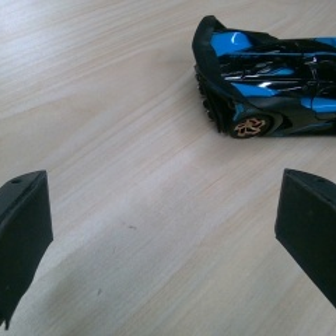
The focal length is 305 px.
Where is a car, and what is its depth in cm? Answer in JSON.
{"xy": [305, 87], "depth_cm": 16.4}
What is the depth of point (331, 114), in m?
0.166
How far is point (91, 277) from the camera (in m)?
0.129
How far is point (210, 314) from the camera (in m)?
0.129
